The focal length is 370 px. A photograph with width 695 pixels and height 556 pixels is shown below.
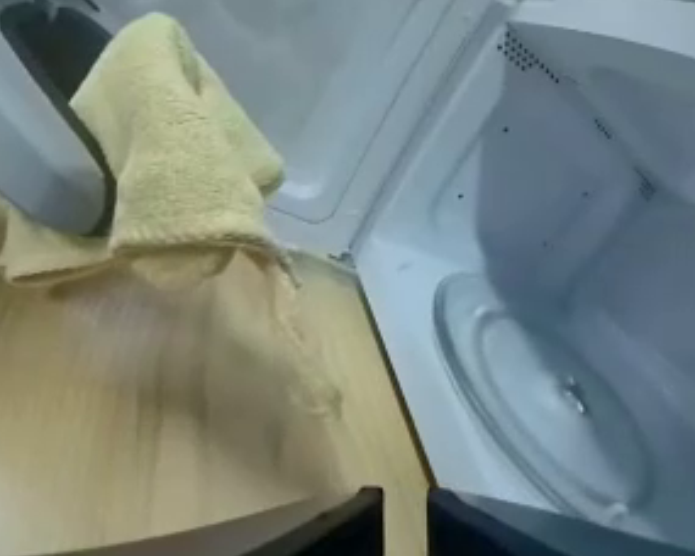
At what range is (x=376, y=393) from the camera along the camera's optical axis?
21.8cm

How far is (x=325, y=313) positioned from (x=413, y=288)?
0.213 ft

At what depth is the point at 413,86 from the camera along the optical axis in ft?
0.752

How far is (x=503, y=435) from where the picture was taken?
0.163 meters

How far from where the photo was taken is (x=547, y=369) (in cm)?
24.7

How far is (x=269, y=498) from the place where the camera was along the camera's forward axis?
0.137 metres

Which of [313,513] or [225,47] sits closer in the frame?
[313,513]

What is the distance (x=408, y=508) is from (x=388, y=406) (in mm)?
65

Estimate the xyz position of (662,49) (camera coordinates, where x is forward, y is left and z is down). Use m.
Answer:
(0.103, -0.121, -0.094)

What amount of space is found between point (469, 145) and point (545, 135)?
0.235 ft

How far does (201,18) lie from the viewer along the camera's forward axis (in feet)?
0.678

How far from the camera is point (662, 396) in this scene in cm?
26.8

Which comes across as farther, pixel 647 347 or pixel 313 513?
pixel 647 347

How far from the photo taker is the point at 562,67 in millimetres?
202

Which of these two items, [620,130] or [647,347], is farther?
[647,347]

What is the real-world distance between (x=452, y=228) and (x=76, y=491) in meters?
0.298

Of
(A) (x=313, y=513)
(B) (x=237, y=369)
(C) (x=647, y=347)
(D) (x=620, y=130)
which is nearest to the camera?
(A) (x=313, y=513)

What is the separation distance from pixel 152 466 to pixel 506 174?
30.7cm

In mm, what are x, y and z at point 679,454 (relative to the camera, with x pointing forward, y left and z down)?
(229, -293, 156)

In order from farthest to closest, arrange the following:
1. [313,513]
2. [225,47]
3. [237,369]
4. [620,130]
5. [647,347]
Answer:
[647,347], [620,130], [225,47], [237,369], [313,513]

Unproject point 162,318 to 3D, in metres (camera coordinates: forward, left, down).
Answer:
(0.190, 0.100, 0.020)

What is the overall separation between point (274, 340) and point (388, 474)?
100 mm

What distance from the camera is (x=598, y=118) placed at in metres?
0.249
